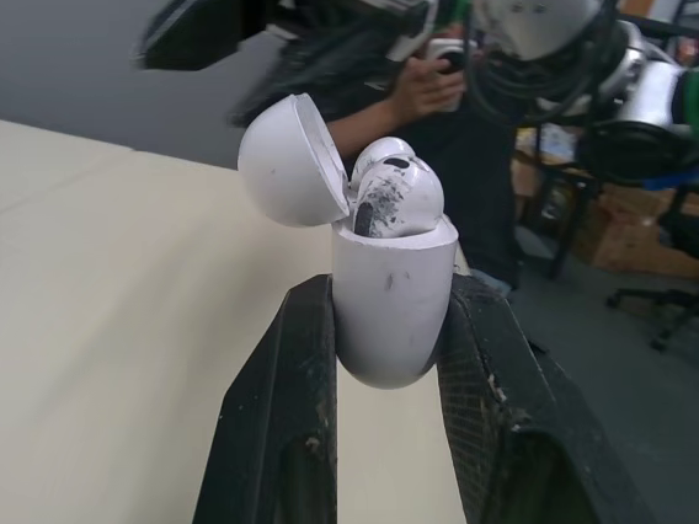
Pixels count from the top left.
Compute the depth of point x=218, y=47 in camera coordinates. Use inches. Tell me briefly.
Seen from the camera, point x=218, y=47 lies at a depth of 7.0 inches.
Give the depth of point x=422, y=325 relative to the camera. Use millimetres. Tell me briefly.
Point x=422, y=325 appears at a camera distance of 77 millimetres.
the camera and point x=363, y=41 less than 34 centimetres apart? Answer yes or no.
yes
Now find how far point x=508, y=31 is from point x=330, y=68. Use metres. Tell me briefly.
The real-world distance between point x=330, y=68 and point x=508, y=31 is approximately 0.137 metres.
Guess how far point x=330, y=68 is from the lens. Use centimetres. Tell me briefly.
Point x=330, y=68 is at a depth of 16.8 centimetres.
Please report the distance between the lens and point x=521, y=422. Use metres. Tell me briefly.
From the viewpoint of this photo, point x=521, y=422 is 0.059 metres away.
